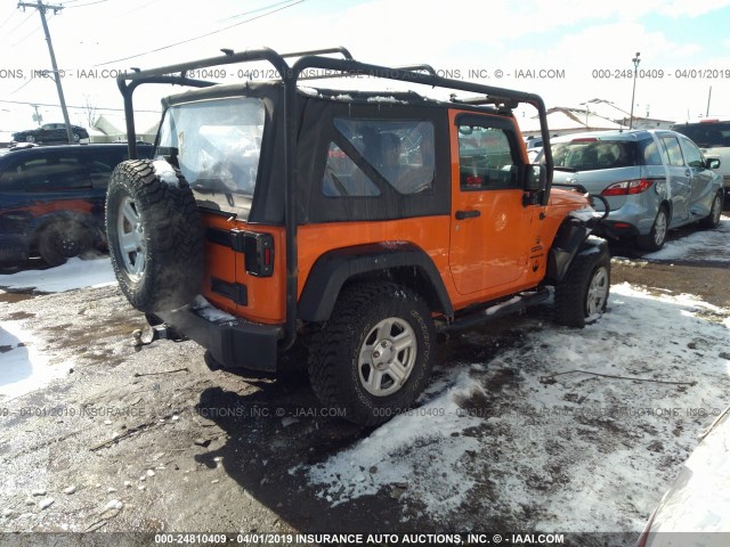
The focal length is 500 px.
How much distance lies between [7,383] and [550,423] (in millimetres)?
3963

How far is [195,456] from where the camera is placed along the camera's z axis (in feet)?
9.65

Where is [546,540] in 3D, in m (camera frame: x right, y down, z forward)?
(0.83, 1.22, 2.29)

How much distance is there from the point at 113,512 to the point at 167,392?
1.22 m

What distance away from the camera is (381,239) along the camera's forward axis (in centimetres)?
311

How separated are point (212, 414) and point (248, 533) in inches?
45.6

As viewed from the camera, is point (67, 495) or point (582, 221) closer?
point (67, 495)

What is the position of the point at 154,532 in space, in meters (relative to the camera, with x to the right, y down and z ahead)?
(-0.99, 1.22, 2.36)

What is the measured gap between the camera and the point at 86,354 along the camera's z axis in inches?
169

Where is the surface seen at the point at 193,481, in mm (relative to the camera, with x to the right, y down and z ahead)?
(-931, 1129, 2719)

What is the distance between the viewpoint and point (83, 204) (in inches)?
298

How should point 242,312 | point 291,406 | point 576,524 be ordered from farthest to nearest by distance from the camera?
point 291,406 > point 242,312 > point 576,524

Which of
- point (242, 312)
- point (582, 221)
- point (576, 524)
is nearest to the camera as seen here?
point (576, 524)

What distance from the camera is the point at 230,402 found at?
351cm

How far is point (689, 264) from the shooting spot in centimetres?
710

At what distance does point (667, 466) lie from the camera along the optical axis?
9.11ft

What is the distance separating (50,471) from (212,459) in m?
0.88

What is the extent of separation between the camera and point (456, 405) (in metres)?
3.39

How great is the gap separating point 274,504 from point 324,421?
0.78 meters

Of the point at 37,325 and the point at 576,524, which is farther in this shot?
the point at 37,325

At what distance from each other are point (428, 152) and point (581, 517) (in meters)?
2.26

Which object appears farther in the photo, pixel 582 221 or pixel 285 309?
pixel 582 221

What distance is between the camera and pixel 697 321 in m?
4.91
